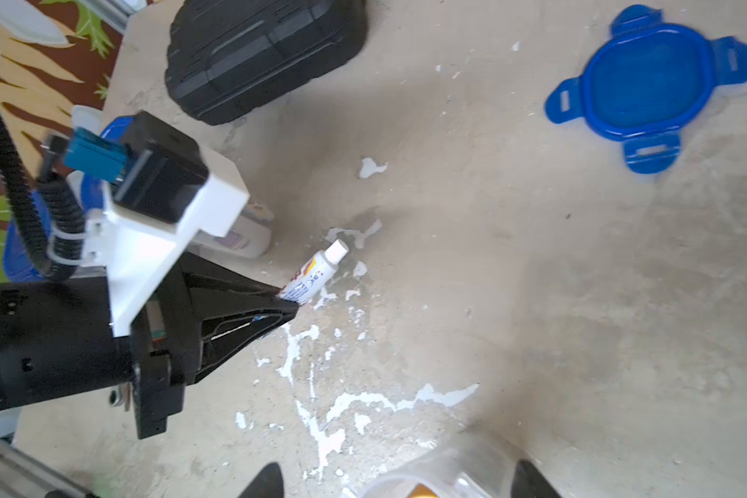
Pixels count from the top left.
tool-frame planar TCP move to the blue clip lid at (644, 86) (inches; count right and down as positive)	[+7.2, -3.5]
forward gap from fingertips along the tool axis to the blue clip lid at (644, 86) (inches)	9.2
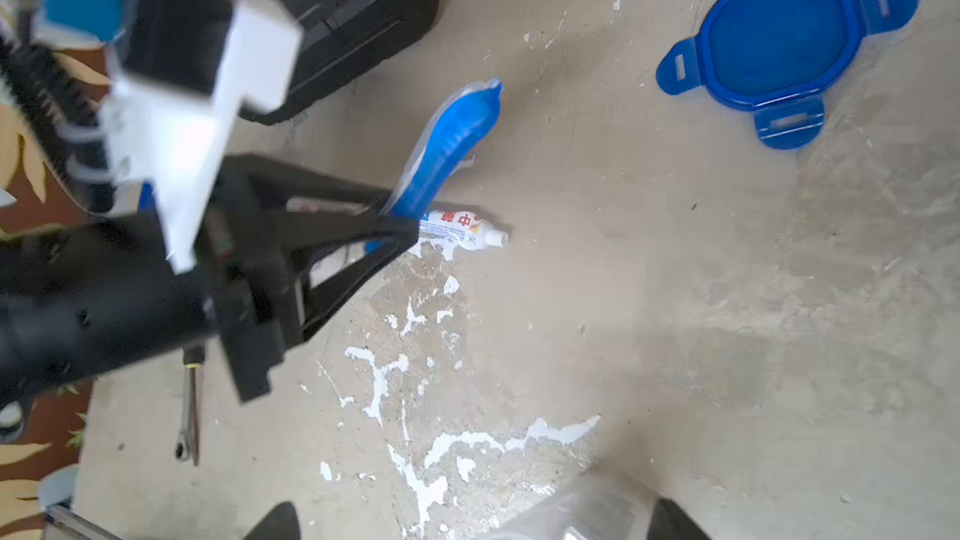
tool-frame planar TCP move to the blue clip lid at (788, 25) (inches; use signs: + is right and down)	[+7.5, -3.5]
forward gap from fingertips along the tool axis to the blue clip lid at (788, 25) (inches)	9.6
